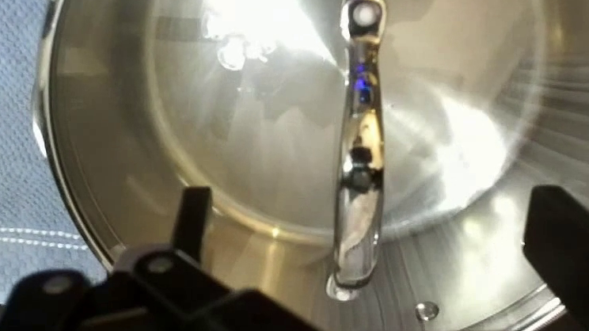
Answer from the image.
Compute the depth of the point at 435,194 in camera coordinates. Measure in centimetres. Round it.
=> The point at 435,194 sits about 36 centimetres away.
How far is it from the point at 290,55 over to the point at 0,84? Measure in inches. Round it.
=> ~7 inches
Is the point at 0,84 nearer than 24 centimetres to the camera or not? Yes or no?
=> no
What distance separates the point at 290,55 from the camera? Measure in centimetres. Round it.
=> About 32 centimetres.
